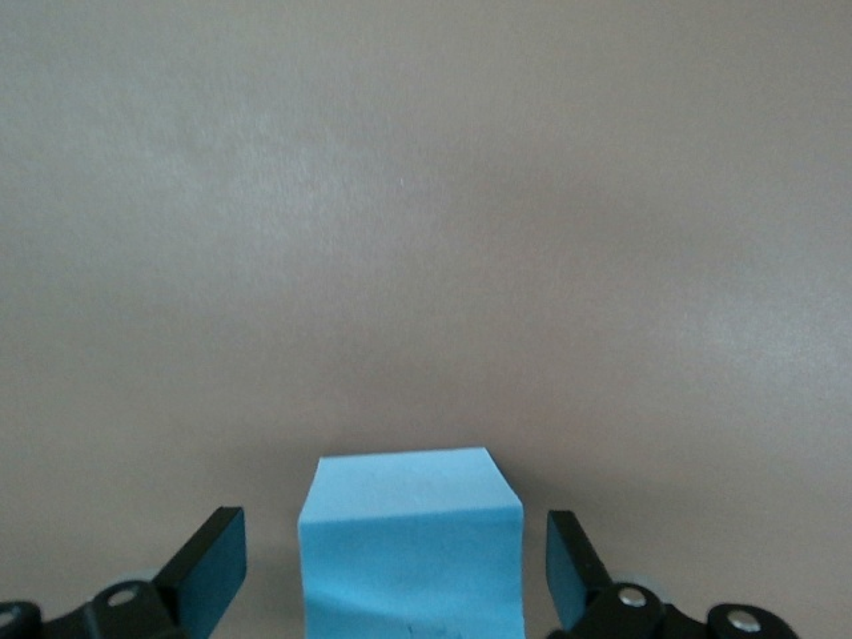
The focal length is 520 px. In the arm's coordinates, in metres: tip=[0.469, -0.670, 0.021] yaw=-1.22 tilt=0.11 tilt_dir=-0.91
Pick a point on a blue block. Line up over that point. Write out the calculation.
Blue block: pixel (406, 546)
Spot straight below the gripper: (397, 520)
Error right in the picture ~ 0.001 m
Error up in the picture ~ 0.005 m, ignoring height (the point only appears below the landing spot because of the viewpoint)
Picture right, in the arm's axes = (cos(yaw), sin(yaw)) = (cos(-1.22), sin(-1.22)) = (0.344, -0.939)
Picture up, in the arm's axes = (-sin(yaw), cos(yaw)) = (0.939, 0.344)
Move = error right * picture right + error up * picture up = 0.001 * (0.344, -0.939) + 0.005 * (0.939, 0.344) = (0.005, 0.001) m
New position = tip + move = (0.469, -0.670) + (0.005, 0.001) = (0.474, -0.669) m
Length of the move = sqrt(0.005**2 + 0.001**2) = 0.005 m
Lined up already (within 0.02 m)? 0.005 < 0.02, so yes
